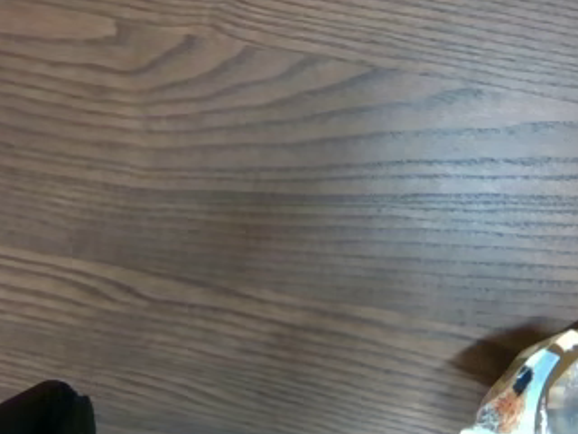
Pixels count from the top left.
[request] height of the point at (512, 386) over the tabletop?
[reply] About 0.035 meters.
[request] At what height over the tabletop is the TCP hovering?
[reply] About 0.202 meters.
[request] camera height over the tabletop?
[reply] About 0.297 meters.
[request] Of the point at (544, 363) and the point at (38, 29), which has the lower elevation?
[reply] The point at (38, 29).
